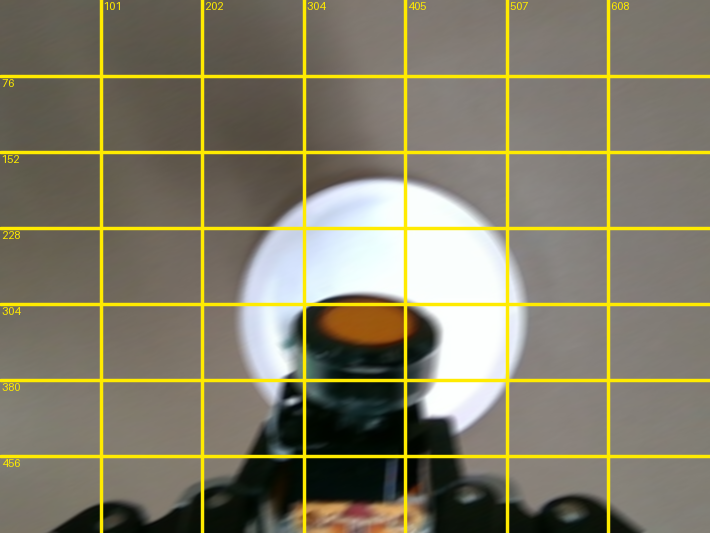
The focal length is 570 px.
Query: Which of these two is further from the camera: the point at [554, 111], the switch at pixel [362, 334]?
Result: The point at [554, 111].
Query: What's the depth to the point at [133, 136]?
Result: About 14.8 inches.
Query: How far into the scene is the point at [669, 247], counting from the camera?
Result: About 14.6 inches.
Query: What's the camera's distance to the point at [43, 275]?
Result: About 15.7 inches.
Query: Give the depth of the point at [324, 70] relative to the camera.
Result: About 14.2 inches.
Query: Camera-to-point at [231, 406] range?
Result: About 16.1 inches.
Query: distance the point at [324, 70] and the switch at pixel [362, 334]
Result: About 10.6 inches.
